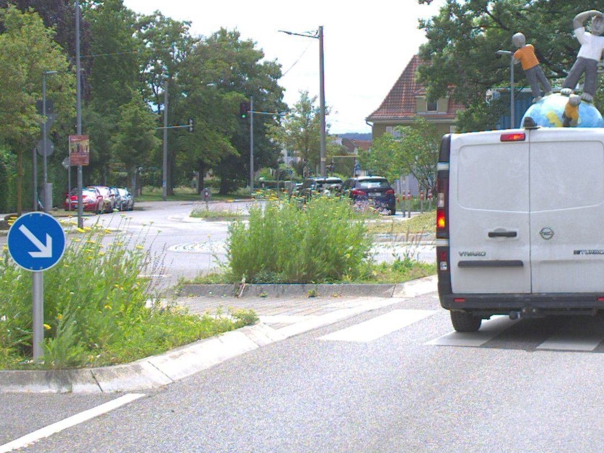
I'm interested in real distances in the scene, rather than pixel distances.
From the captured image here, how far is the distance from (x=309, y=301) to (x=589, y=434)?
36.1 feet

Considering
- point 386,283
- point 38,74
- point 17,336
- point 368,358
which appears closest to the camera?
point 17,336

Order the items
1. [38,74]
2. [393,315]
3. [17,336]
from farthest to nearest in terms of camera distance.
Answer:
[38,74], [393,315], [17,336]

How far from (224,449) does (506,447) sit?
1.66m

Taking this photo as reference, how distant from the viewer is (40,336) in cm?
1396

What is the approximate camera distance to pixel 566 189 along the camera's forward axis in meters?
16.6

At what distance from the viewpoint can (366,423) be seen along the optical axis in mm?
11689

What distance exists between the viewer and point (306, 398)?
504 inches

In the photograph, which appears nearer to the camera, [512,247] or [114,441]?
[114,441]

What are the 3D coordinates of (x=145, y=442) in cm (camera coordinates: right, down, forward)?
(-88, 121, 1066)

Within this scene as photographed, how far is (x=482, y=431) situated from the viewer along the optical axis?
1134cm

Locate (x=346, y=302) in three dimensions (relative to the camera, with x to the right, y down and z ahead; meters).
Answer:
(0.52, 0.88, 22.03)

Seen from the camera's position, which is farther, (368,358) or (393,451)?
(368,358)

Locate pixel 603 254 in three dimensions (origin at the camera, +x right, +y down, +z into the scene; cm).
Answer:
(264, 24, 1654)

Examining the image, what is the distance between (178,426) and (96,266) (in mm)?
3463

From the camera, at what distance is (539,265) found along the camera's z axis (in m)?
16.7

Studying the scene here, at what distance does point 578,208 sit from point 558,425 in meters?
5.07

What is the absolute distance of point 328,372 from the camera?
14.4m

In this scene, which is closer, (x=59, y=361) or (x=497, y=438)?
(x=497, y=438)

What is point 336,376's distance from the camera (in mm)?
14149

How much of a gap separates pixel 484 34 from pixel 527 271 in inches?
2477

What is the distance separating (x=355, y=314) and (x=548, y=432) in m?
8.50

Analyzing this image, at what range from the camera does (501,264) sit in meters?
16.7
